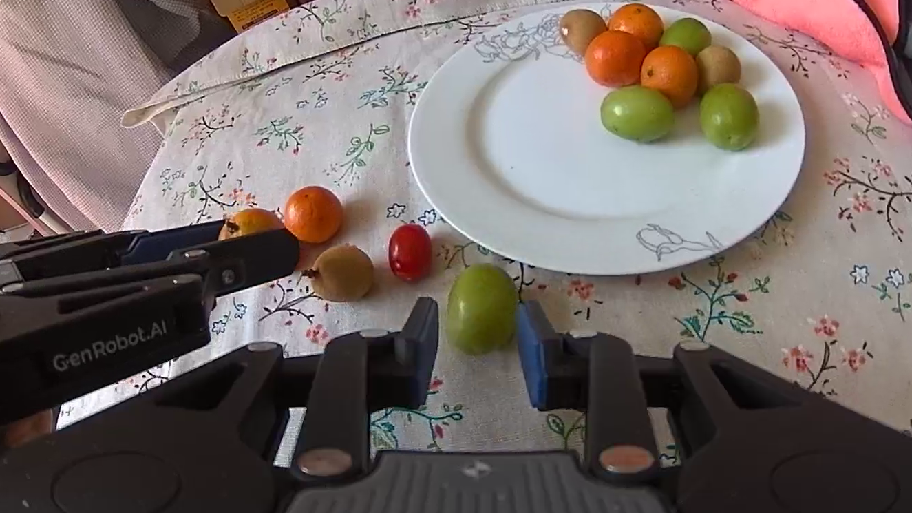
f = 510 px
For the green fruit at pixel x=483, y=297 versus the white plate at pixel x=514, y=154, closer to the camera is the green fruit.
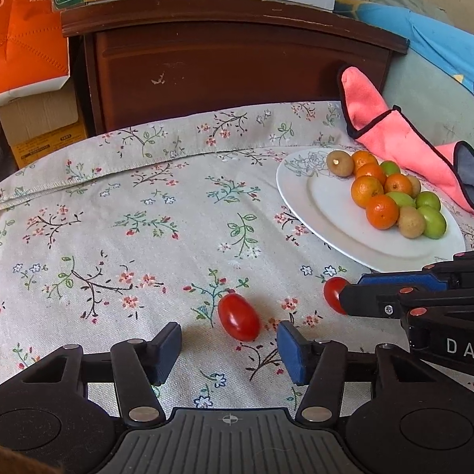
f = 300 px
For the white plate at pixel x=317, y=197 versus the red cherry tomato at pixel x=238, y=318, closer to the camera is the red cherry tomato.
